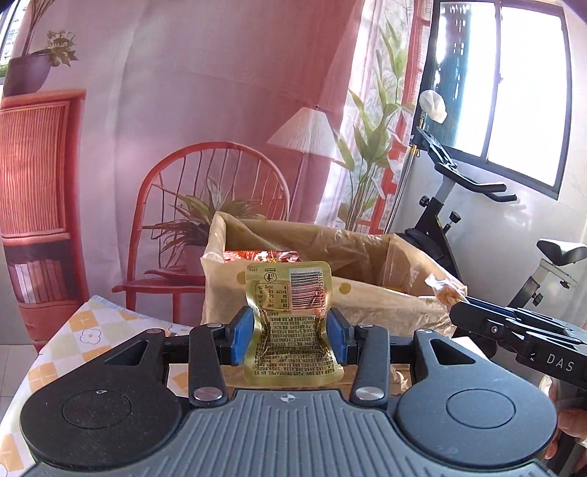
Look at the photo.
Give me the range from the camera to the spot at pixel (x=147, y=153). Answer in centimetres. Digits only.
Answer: 48.1
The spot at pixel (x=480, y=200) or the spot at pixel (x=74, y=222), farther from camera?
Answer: spot at pixel (x=480, y=200)
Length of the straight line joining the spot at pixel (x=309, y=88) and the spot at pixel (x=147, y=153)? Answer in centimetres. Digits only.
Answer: 42.2
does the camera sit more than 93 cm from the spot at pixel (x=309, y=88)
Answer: no
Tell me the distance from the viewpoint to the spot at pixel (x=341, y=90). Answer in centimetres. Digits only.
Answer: 67.0
